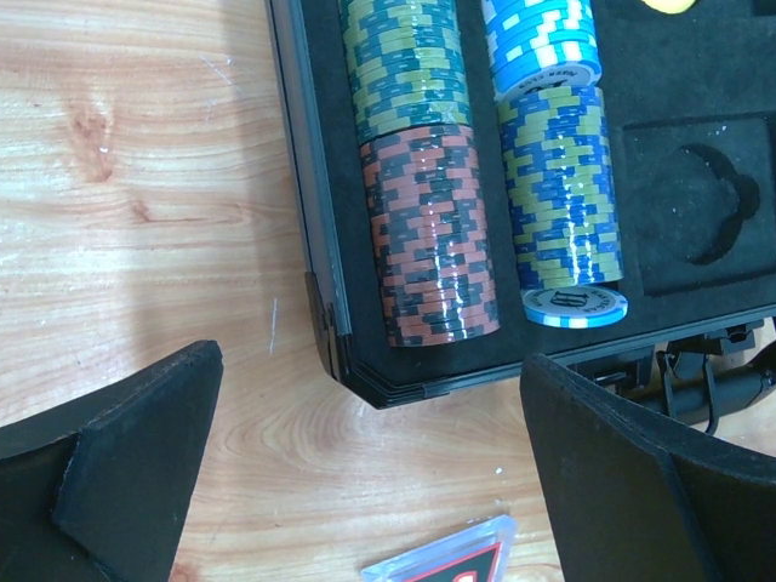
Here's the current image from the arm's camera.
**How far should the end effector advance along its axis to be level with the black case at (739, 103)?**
119 millimetres

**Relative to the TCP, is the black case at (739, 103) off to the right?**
Yes

